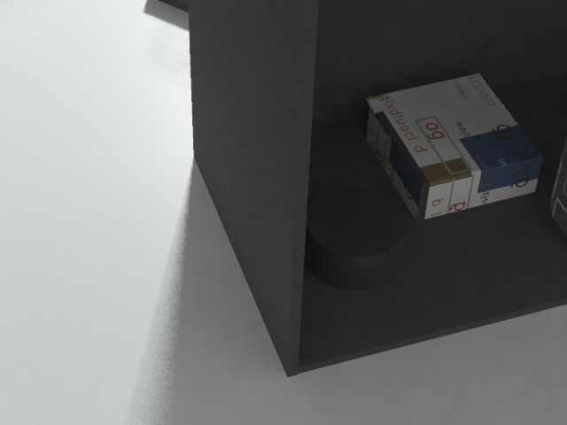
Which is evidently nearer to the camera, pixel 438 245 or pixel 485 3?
pixel 438 245

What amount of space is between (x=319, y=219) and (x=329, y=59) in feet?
0.352

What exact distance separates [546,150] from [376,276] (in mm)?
151

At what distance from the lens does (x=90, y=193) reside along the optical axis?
0.659 metres

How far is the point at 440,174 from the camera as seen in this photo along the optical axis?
629mm

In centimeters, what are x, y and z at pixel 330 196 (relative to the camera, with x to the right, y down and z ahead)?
(2.5, -0.9, 61.9)

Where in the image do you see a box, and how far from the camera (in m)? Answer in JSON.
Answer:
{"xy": [450, 146], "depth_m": 0.646}

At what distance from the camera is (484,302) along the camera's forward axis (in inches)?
23.75

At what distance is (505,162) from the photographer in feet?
2.092

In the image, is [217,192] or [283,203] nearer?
[283,203]

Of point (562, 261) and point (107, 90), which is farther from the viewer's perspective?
point (107, 90)

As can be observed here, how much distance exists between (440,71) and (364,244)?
6.09 inches

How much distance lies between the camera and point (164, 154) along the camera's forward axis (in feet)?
2.242

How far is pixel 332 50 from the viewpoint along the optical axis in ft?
2.172

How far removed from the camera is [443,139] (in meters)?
0.650

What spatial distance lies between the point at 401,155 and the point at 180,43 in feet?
0.627

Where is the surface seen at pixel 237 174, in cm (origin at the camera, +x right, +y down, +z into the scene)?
(-2.2, -1.8, 58.2)

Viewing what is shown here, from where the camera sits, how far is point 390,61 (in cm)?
68.2
